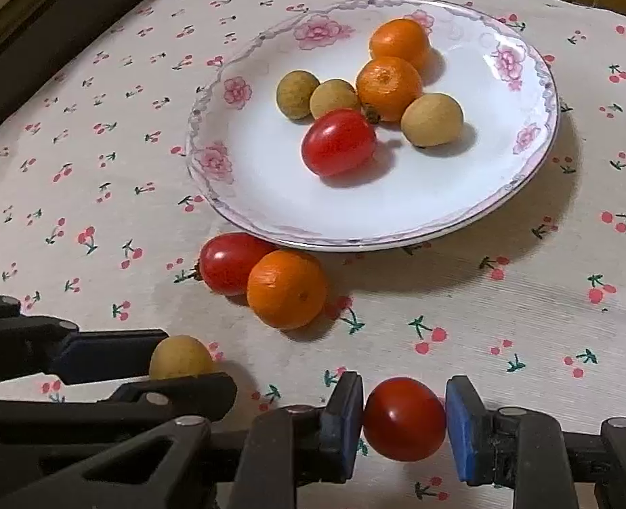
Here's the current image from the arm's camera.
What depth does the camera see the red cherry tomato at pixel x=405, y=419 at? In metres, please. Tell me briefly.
From the viewpoint of this photo, the red cherry tomato at pixel x=405, y=419 is 0.127m away.
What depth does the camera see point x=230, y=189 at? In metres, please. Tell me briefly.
From the viewpoint of this photo, point x=230, y=189 is 0.238m away.
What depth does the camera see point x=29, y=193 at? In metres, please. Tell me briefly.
From the viewpoint of this photo, point x=29, y=193 is 0.310m away.
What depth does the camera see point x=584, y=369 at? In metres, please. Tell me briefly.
From the viewpoint of this photo, point x=584, y=369 is 0.175m away.
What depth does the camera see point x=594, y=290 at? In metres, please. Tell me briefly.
From the viewpoint of this photo, point x=594, y=290 is 0.190m away.
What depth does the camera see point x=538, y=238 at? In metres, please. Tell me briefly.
From the viewpoint of this photo, point x=538, y=238 is 0.211m away.
